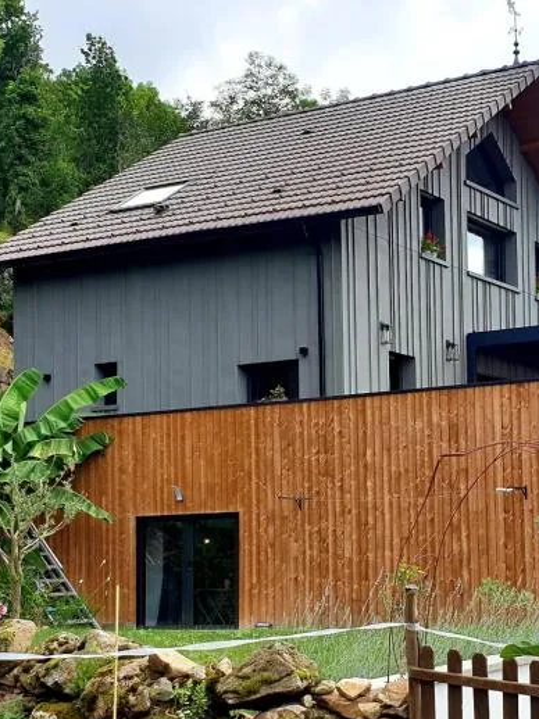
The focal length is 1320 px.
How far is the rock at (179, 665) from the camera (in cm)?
815.6
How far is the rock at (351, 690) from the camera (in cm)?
746.1
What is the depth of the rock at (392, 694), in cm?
731.2
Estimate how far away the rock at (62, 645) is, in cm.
897.7
